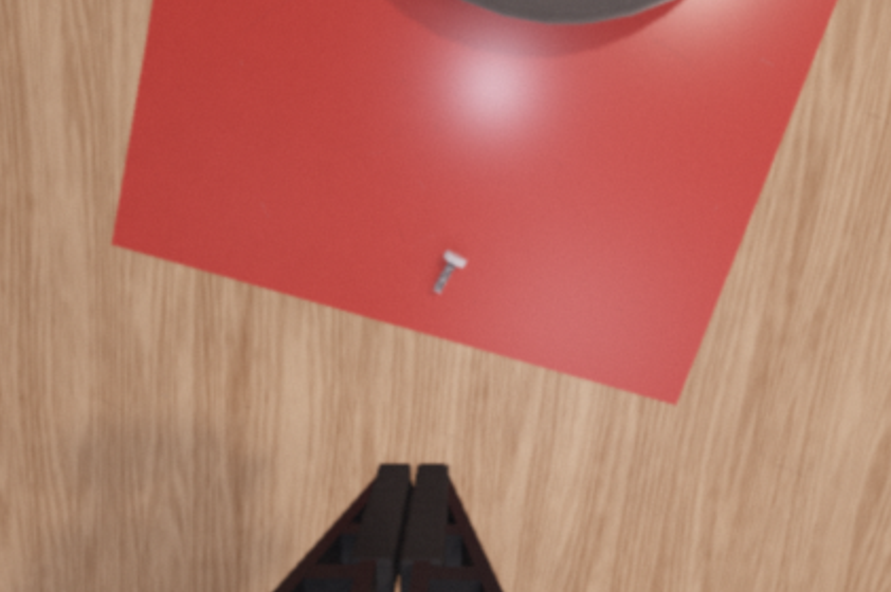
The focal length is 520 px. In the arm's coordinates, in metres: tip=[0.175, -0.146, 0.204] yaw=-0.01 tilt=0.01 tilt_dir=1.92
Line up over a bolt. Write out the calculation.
Bolt: at (447, 271)
Going straight down, the gripper lands at: (453, 277)
Gap right in the picture ≈ -0.003 m
Gap up in the picture ≈ 0.005 m
Picture right, in the arm's axes = (cos(yaw), sin(yaw)) = (cos(-0.01), sin(-0.01)) = (1.000, -0.010)
Picture up, in the arm's axes = (-sin(yaw), cos(yaw)) = (0.010, 1.000)
Move = gap right × picture right + gap up × picture up = -0.003 × (1.000, -0.010) + 0.005 × (0.010, 1.000) = (-0.003, 0.005) m
Target = tip + move = (0.175, -0.146) + (-0.003, 0.005) = (0.172, -0.141) m
Length of the move = √((-0.003)² + 0.005²) = 0.006 m
Lined up already (within 0.02 m)? 0.006 < 0.02, so yes
